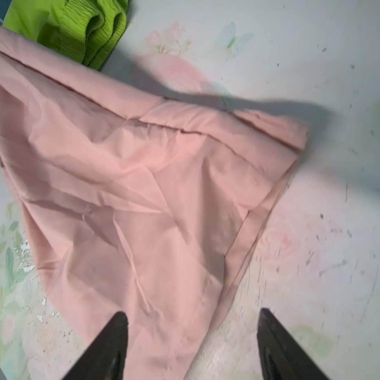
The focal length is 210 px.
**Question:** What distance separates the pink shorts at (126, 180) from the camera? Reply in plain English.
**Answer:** Maybe 29.3 centimeters.

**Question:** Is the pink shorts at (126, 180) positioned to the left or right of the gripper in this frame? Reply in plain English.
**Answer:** Left for the pink shorts at (126, 180).

